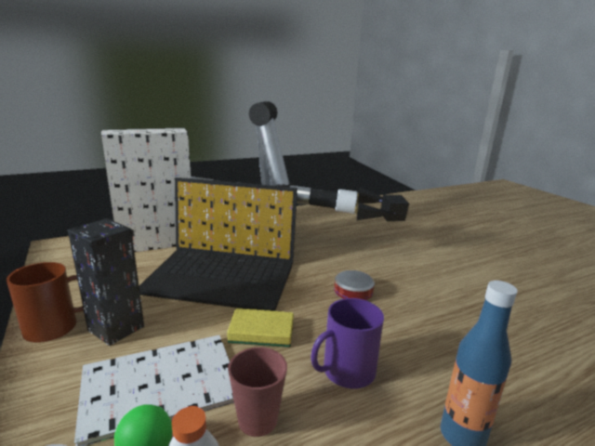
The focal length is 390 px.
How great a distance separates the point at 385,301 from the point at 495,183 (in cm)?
119.1

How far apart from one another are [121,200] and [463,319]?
0.806 meters

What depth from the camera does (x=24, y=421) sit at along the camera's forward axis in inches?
20.85

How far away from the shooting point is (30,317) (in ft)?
2.146

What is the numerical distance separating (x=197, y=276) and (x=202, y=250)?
0.402 ft

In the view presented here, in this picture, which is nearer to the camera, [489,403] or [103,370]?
[489,403]

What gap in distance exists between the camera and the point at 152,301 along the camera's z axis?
2.628ft

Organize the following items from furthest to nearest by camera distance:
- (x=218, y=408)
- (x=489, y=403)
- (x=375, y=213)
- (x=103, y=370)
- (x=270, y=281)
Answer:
(x=375, y=213) → (x=270, y=281) → (x=103, y=370) → (x=218, y=408) → (x=489, y=403)

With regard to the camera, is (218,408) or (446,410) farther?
(218,408)

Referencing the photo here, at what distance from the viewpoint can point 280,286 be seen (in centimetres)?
85.0

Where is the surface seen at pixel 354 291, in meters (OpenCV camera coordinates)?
(0.118, 0.141, 0.810)

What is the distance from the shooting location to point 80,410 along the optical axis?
1.765 feet

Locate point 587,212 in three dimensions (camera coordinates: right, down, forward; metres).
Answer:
(1.049, -0.039, 1.425)

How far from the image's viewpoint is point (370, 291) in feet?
2.702

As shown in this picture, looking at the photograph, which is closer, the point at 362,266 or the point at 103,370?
the point at 103,370

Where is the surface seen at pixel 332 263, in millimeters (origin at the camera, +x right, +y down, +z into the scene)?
(87, 101, 984)

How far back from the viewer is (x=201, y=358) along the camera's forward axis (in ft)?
2.101

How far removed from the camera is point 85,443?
1.643ft

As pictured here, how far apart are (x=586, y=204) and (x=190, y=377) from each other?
1.589 m

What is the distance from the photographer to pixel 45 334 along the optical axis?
0.671 metres

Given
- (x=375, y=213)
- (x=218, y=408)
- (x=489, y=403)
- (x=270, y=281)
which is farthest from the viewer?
(x=375, y=213)

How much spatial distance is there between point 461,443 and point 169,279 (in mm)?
627

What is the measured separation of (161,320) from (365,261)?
50.9 centimetres
